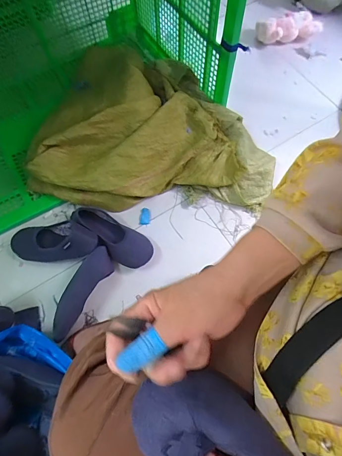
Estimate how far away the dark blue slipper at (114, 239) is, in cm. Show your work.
Edges: (72, 212), (150, 260)
True size parallel to the image plane ≈ 24.7 cm
Size in the image = sqrt((150 - 72)^2 + (260 - 212)^2) = 92 px
Focal length ≈ 320 px
Depth = focal length * true size / size in the image = 320 * 24.7 / 92 = 85.9 cm
